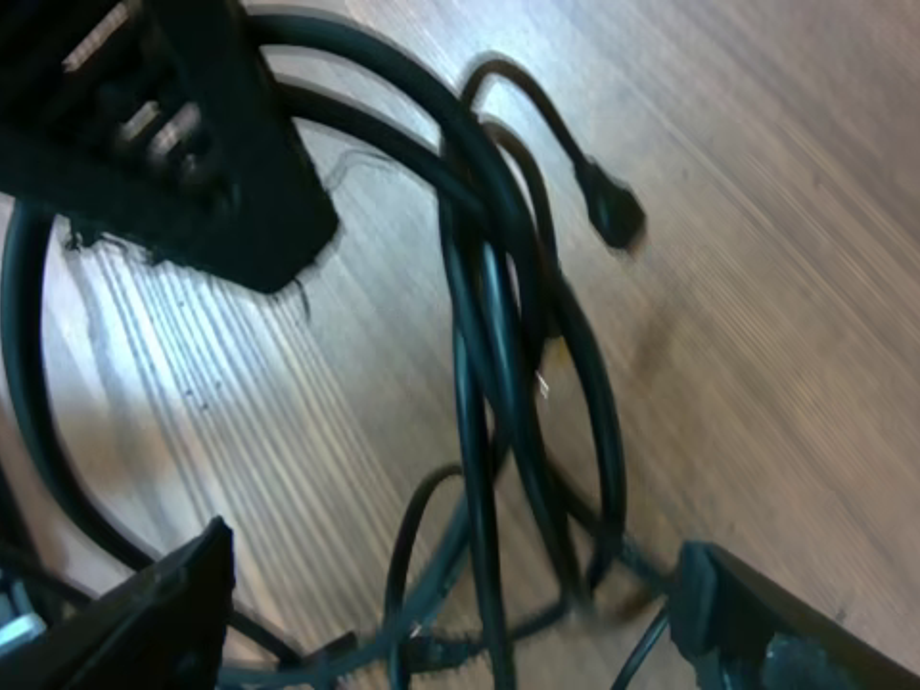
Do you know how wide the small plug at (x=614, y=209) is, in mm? 25
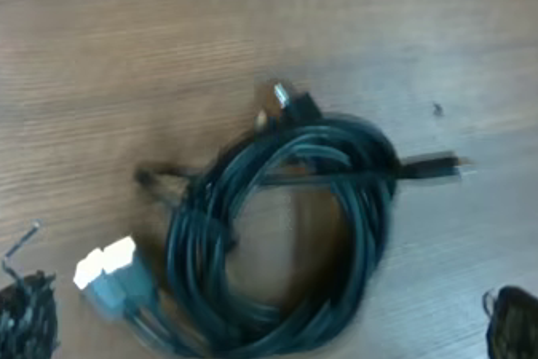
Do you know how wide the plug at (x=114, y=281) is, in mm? 32
